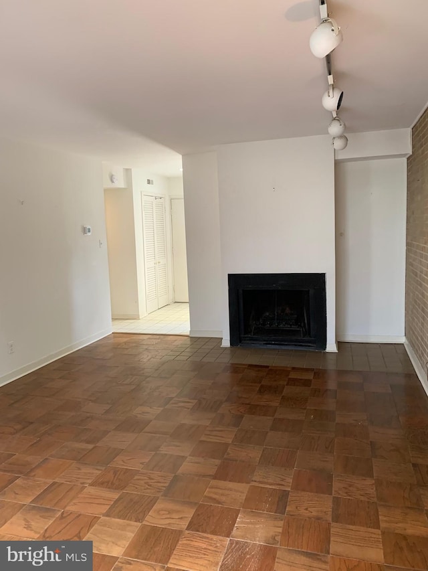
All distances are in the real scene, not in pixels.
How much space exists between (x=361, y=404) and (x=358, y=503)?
130cm

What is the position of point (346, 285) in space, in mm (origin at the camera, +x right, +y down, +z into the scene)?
(1609, 0, 5180)

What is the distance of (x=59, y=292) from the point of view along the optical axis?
505 cm

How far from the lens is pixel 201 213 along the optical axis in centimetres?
551

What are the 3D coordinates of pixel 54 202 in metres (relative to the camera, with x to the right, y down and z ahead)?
(-1.86, -0.96, 4.95)

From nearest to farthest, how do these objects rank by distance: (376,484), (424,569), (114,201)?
1. (424,569)
2. (376,484)
3. (114,201)

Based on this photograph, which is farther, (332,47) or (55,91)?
(55,91)

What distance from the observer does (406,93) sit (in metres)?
3.25

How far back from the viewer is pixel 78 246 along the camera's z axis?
5414 millimetres

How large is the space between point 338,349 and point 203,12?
389 cm

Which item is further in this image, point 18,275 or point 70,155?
point 70,155

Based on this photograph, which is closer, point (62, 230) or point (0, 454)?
point (0, 454)

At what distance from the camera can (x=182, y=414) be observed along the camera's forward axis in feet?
10.9

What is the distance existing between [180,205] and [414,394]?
6.04 metres

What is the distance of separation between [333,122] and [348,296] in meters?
2.34

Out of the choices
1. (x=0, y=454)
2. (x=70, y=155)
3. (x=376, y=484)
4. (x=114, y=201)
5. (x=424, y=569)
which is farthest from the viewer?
(x=114, y=201)

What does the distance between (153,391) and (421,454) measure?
2192mm

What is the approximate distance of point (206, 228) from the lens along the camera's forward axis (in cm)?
553

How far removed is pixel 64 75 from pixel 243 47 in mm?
1121

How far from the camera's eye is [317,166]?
468 centimetres

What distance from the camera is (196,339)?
221 inches

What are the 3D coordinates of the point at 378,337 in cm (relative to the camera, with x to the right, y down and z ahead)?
(200, 63, 516)

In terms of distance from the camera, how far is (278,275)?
16.1 ft
